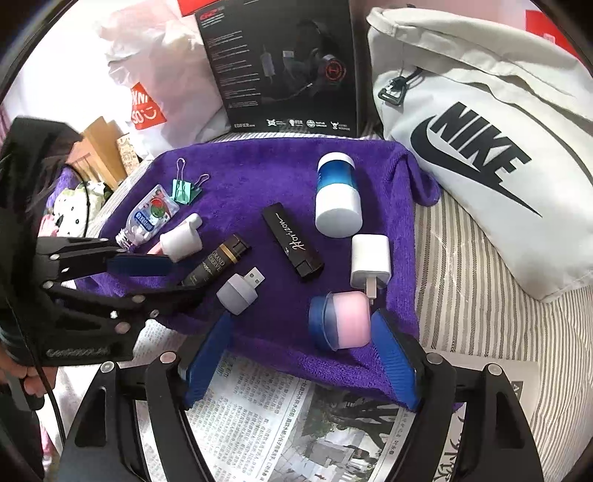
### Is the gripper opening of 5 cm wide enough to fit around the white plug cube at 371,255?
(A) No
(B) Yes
(B) Yes

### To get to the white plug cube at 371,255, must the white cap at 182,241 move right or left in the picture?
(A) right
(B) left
(A) right

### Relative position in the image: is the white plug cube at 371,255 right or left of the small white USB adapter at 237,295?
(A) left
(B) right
(B) right

